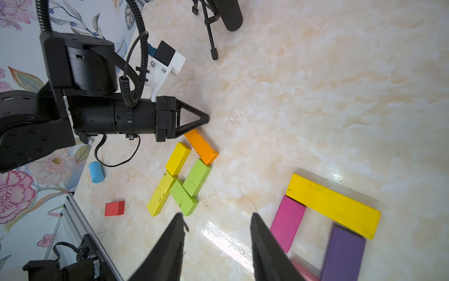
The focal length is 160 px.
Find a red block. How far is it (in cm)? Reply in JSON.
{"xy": [114, 209], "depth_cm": 39.3}
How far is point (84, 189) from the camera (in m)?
0.516
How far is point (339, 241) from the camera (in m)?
0.177
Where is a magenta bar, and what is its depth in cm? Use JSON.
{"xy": [290, 211], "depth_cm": 20.7}
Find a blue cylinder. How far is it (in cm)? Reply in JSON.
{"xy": [97, 176], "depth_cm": 45.4}
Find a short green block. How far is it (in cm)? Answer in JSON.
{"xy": [200, 171], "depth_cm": 29.1}
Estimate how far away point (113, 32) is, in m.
0.567
